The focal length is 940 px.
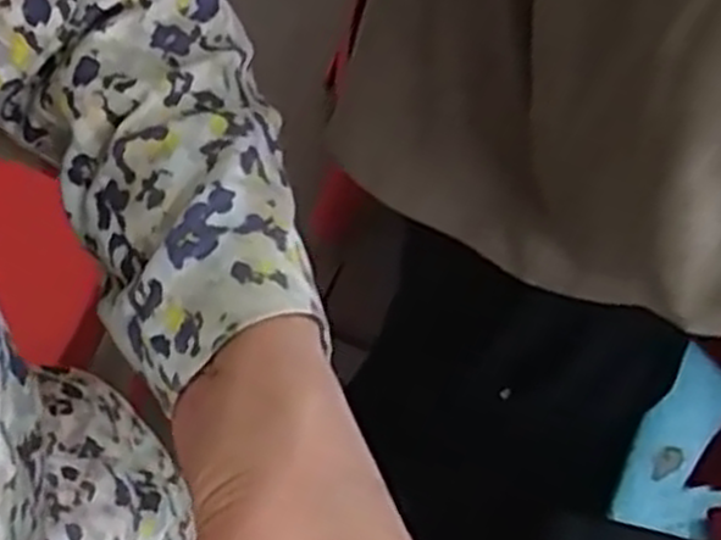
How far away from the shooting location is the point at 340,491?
0.240 m

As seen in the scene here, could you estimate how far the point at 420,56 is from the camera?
51.4 centimetres

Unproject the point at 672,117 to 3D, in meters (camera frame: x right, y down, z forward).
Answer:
(0.109, -0.054, 0.367)

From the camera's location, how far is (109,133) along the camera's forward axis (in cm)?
30.8

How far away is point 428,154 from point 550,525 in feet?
0.812

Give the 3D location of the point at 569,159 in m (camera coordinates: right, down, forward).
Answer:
(0.090, -0.049, 0.449)

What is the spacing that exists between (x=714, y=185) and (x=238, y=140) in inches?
7.27

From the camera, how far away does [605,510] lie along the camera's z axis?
24.81 inches

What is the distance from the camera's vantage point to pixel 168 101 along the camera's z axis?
1.011 feet

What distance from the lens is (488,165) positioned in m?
0.513

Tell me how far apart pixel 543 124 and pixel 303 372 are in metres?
0.244

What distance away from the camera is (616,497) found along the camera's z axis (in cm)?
62.3

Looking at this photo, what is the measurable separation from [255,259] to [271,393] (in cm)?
4.4

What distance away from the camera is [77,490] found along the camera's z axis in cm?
37.2

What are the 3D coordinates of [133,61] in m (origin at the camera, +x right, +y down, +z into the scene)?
(-0.079, -0.071, 0.319)

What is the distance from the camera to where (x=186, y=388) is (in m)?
0.265
